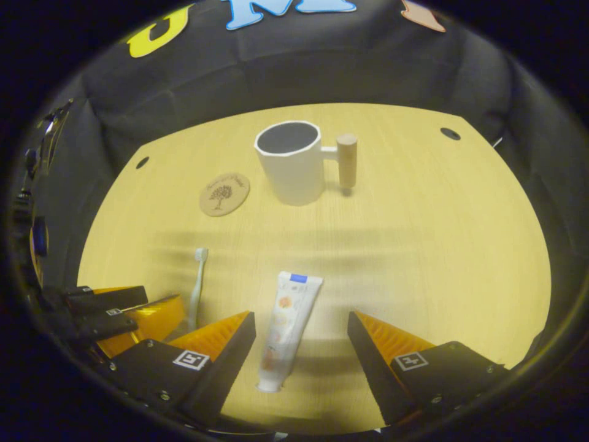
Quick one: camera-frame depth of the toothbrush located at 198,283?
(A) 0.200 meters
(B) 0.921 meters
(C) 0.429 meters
(A)
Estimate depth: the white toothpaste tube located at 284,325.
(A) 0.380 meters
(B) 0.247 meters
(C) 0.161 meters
(C)
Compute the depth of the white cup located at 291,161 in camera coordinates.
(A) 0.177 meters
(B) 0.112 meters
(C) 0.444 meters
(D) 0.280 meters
(A)
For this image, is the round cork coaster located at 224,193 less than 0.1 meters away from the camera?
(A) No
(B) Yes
(A)
